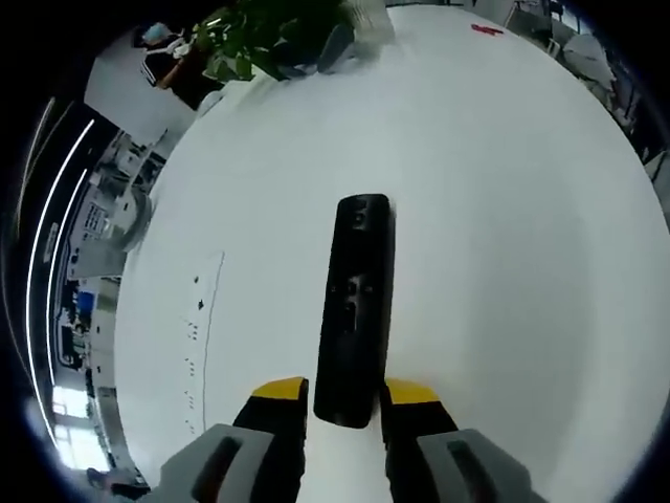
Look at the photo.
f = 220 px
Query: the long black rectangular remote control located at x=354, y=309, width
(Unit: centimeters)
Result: 4.0 centimeters
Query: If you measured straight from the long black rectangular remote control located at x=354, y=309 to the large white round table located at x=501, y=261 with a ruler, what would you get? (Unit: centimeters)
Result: 10.3 centimeters
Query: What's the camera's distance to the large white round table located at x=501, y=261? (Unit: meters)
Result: 0.121 meters
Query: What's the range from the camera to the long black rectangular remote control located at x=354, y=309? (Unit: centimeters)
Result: 13.2 centimeters
